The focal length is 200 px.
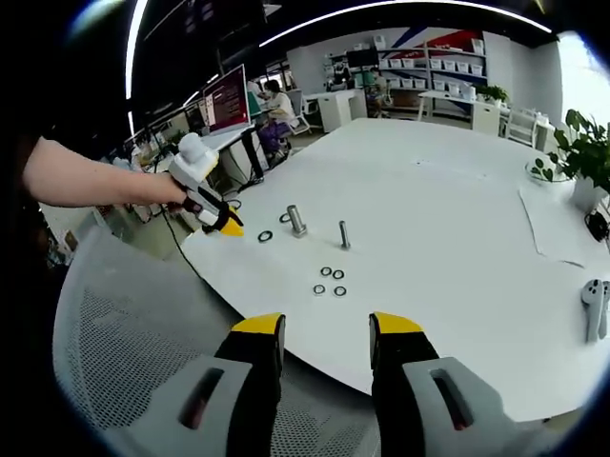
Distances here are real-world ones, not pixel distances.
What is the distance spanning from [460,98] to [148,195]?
3515mm

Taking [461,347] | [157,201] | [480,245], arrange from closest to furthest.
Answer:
[461,347] < [157,201] < [480,245]

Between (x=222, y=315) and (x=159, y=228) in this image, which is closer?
(x=222, y=315)

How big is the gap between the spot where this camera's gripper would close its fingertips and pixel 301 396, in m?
0.175

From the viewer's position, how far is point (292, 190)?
0.566 m

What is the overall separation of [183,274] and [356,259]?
41.3 centimetres

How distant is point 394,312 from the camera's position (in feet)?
0.803

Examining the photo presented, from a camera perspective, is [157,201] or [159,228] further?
[159,228]

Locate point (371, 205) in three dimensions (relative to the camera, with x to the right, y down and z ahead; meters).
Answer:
(0.121, -0.047, 0.435)

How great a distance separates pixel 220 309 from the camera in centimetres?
31.6

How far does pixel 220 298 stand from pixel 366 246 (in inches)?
11.63

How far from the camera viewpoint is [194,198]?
28.1 cm

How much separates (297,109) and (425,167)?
8.914 feet

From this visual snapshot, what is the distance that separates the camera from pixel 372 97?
11.561ft

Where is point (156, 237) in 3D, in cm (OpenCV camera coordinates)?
(-222.4, 15.7, 210.9)

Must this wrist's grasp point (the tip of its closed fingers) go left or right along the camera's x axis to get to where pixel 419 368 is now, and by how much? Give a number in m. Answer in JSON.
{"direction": "right", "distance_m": 0.026}

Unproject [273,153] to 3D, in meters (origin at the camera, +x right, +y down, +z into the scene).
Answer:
(-0.571, -0.939, 2.426)

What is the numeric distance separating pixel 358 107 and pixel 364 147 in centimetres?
357.5

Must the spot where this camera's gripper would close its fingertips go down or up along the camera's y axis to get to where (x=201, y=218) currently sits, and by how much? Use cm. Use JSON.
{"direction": "up", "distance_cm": 6.8}

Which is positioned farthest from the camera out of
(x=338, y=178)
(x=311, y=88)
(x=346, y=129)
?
(x=311, y=88)

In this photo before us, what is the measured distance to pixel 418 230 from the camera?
346 millimetres

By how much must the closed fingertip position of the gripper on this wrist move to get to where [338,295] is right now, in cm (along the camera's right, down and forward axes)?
(2.1, 4.9, 16.0)

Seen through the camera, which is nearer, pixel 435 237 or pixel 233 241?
pixel 435 237

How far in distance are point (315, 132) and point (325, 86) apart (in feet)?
6.474

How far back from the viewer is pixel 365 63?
298.7cm

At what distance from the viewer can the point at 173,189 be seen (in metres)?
0.258

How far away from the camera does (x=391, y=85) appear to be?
4.096 m
